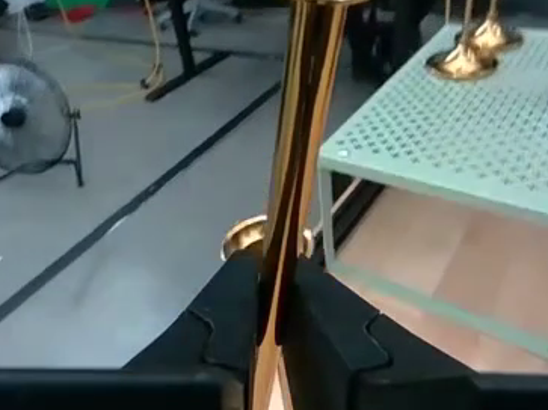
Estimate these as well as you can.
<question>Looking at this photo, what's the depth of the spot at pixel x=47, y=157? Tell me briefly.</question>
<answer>Depth: 214 centimetres.</answer>
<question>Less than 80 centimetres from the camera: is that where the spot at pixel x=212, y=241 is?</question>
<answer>no</answer>
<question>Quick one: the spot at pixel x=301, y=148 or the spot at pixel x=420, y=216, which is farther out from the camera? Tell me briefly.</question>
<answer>The spot at pixel x=420, y=216 is the farther one.</answer>
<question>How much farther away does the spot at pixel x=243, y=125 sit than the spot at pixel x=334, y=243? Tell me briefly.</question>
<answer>About 195 centimetres further away.</answer>
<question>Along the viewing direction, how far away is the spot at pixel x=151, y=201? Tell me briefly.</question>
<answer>Roughly 202 centimetres from the viewpoint.</answer>
